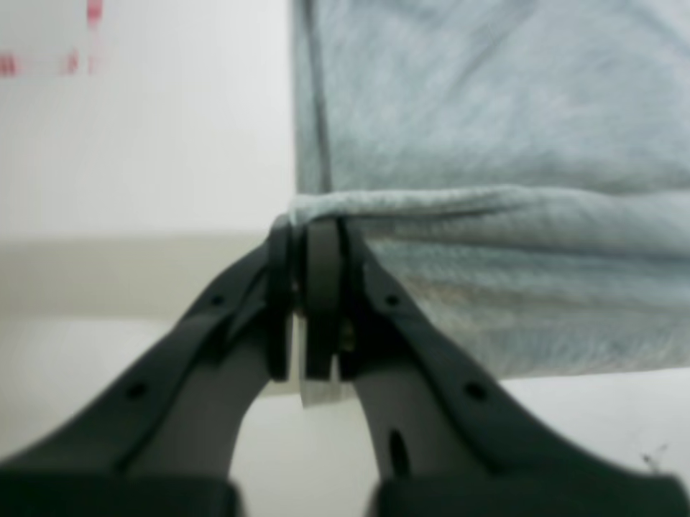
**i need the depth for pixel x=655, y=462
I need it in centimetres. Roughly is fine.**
Around 22cm.

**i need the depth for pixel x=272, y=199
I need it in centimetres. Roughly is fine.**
Around 21cm.

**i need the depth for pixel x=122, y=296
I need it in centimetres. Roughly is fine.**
Around 20cm.

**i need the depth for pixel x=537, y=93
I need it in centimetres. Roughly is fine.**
Around 22cm.

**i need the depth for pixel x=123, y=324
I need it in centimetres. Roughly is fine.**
Around 20cm.

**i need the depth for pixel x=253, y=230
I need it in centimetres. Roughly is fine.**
Around 21cm.

